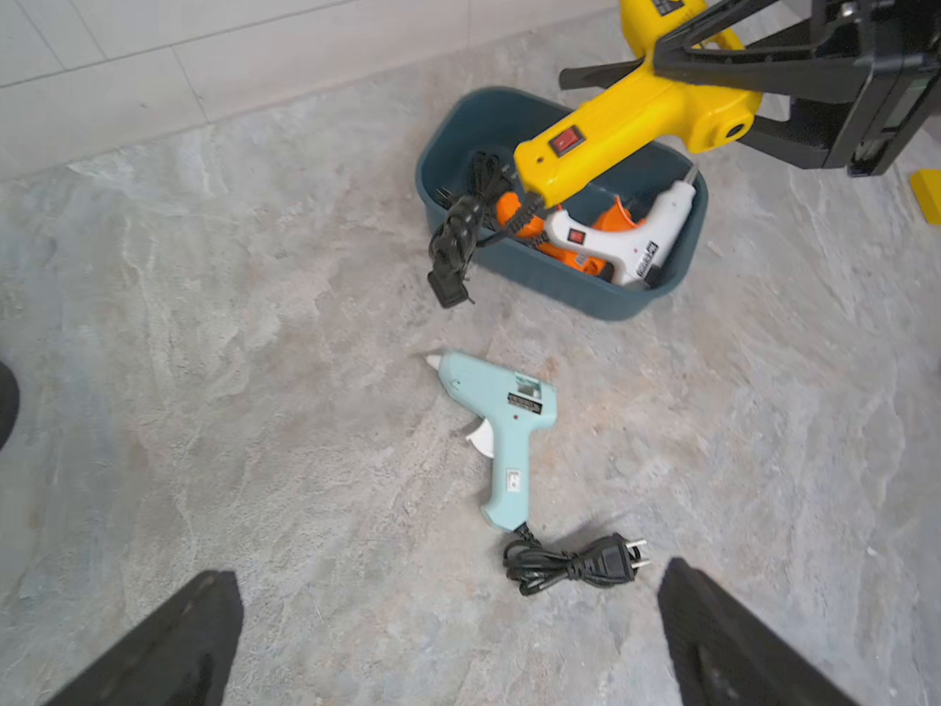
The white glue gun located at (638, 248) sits 40.9 centimeters from the camera.
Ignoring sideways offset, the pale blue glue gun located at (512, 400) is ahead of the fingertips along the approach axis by 23.6 centimeters.
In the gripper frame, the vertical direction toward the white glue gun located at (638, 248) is down.
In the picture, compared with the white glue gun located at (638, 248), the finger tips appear lower.
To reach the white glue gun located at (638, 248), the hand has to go right.
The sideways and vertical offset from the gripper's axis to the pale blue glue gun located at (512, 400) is 4.5 centimeters to the right and 13.1 centimeters down.
